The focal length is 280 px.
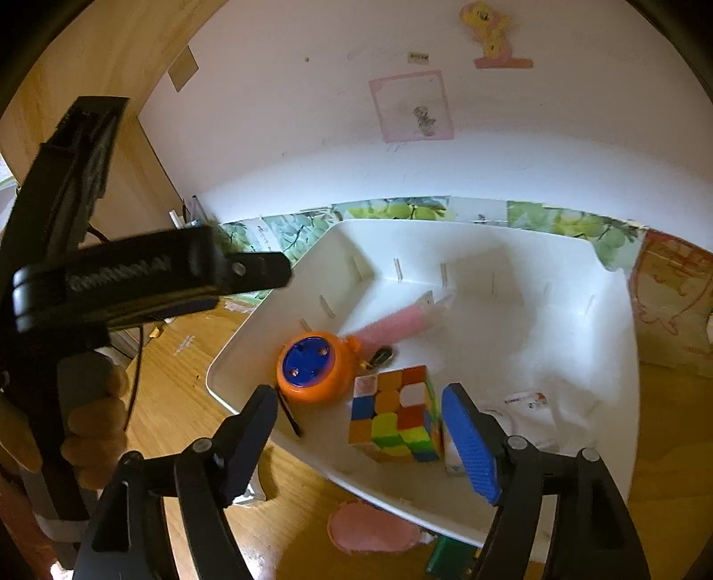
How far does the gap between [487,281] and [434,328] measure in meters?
0.08

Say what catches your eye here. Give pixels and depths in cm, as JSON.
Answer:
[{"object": "colourful puzzle cube", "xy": [395, 413], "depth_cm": 17.1}, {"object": "white bin", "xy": [243, 353], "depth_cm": 24.1}, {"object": "orange round toy", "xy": [312, 373], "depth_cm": 23.8}]

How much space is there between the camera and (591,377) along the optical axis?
17.4cm

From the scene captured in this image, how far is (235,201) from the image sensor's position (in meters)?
0.42

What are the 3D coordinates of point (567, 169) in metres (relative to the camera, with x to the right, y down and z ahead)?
(0.181, -0.126, 0.163)

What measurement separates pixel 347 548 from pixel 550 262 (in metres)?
0.30

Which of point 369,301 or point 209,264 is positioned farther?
point 369,301

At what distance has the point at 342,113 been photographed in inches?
9.01

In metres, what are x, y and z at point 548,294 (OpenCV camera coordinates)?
(0.193, -0.021, 0.234)

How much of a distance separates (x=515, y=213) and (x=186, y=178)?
572 mm

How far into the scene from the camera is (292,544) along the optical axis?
0.17 meters

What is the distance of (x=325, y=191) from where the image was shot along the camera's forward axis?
1.052ft

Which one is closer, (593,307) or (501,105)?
(501,105)

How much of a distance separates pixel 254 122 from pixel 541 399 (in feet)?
1.42

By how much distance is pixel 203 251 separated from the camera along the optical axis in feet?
0.22

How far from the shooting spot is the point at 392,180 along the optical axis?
269mm

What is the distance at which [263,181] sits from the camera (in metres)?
0.35

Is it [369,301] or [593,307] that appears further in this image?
[369,301]
